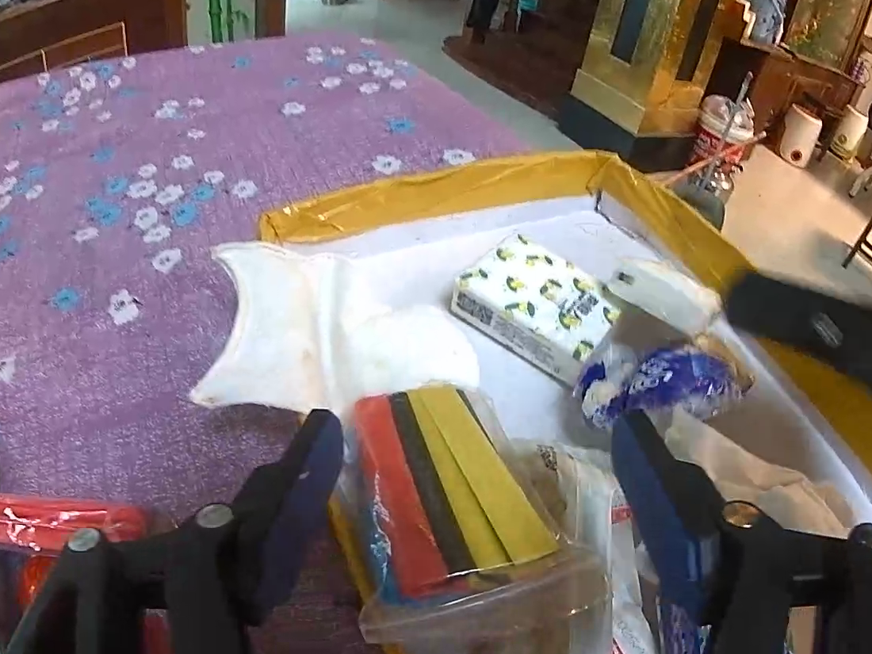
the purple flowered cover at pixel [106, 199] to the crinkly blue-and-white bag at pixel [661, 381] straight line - 373 mm
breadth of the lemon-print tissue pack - 70 mm
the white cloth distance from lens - 183 mm
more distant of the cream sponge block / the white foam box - the white foam box
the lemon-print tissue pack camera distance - 217 mm
